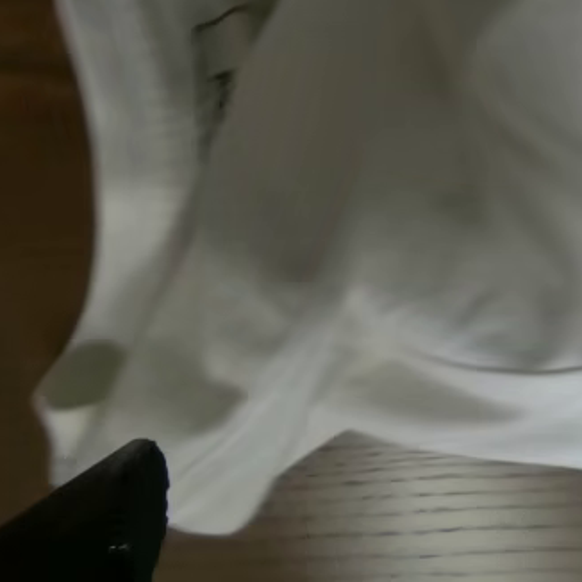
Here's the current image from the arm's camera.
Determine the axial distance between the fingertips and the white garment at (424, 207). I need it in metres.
To be level with the white garment, the gripper must still advance 0.074 meters.
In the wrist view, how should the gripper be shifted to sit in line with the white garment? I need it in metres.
Before approaching the white garment, the arm must first move 0.016 meters to the right and 0.017 meters up.
